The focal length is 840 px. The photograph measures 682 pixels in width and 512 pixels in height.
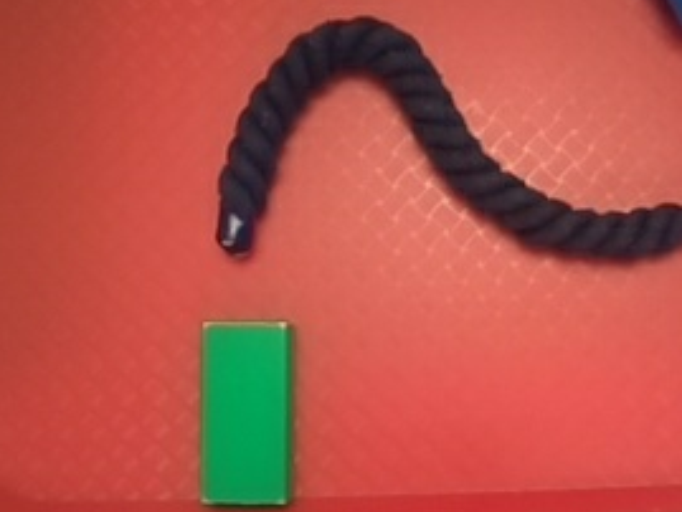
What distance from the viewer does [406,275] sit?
0.30 metres

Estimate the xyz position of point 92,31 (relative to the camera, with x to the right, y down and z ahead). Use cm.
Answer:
(-9.1, -8.2, 32.7)

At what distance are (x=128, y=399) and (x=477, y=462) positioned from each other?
0.409ft

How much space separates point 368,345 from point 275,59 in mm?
109

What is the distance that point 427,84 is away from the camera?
29.4 cm

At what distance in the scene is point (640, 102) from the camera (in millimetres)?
296

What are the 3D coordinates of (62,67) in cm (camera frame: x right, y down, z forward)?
(-10.2, -6.9, 32.6)

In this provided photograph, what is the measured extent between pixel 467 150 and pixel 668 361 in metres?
0.10

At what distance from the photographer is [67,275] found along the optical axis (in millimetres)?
314

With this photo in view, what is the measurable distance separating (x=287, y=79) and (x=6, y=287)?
12.5 cm

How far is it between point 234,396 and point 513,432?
9.6 centimetres

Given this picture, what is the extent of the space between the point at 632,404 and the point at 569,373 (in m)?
0.03

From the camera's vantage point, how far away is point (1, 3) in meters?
0.33

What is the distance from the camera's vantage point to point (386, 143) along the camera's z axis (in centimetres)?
30.5

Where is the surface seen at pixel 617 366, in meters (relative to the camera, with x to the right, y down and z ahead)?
(0.095, 0.038, 0.282)

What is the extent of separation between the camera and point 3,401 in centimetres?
31.1

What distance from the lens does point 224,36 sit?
31.9 cm

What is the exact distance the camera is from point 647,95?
0.30 m
